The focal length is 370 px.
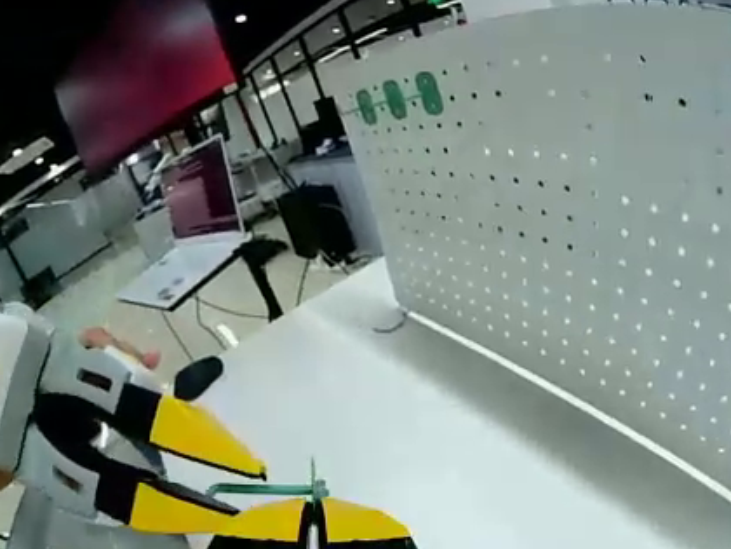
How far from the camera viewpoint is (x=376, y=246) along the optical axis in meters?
2.576

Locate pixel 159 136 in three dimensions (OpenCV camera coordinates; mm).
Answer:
(-427, -316, 668)

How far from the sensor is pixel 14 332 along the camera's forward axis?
0.348 ft

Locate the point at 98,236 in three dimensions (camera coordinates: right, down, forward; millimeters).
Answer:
(-4055, -751, 4589)

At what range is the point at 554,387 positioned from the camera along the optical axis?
369 mm

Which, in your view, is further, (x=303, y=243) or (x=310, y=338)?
(x=303, y=243)

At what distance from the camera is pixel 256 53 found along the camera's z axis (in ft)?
15.226

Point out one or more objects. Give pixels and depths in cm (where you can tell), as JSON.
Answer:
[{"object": "green hook", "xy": [272, 490]}, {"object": "white pegboard mounting plate", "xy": [620, 229], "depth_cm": 23.4}, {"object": "white desk", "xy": [498, 473], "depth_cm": 30.0}]

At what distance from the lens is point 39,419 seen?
11.4 centimetres

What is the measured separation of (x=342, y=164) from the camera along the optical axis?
95.41 inches

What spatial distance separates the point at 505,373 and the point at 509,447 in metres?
0.106

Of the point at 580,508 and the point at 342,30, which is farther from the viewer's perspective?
the point at 342,30

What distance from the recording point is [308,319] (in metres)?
0.640

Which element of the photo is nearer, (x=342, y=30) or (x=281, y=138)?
(x=342, y=30)

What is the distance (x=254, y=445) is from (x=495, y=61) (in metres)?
0.480

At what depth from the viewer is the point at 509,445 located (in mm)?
324

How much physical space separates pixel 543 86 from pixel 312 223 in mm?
2470

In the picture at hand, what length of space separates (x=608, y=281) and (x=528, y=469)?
18.7cm
